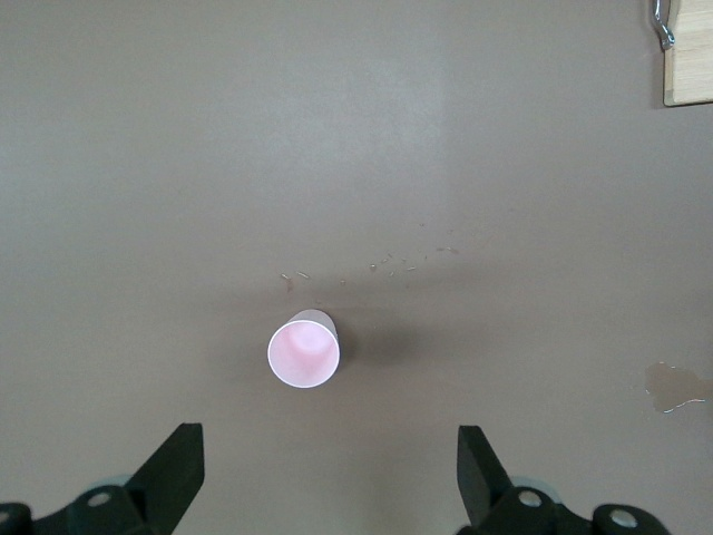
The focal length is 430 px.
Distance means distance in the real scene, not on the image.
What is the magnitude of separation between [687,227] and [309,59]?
49.3cm

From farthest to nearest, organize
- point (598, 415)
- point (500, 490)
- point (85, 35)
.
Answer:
point (598, 415), point (85, 35), point (500, 490)

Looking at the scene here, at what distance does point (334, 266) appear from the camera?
0.527 metres

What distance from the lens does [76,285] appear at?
529 mm

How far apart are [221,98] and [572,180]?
0.419m

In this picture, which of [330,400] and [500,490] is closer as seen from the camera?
[500,490]

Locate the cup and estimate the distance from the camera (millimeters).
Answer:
(304, 353), 529 millimeters

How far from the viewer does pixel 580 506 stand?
1.933 feet

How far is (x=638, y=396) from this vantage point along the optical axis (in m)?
0.561

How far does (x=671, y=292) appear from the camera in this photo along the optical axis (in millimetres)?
535

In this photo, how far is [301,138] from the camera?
49.7 centimetres

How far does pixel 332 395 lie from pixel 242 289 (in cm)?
17.8

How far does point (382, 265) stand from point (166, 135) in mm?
294

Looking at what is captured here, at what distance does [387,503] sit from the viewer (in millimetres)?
587

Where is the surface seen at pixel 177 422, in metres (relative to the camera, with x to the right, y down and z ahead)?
(-0.240, 0.198, 0.565)

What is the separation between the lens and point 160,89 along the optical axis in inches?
19.14

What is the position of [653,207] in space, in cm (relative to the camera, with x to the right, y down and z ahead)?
(35.3, -7.8, 51.5)

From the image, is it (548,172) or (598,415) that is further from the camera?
(598,415)
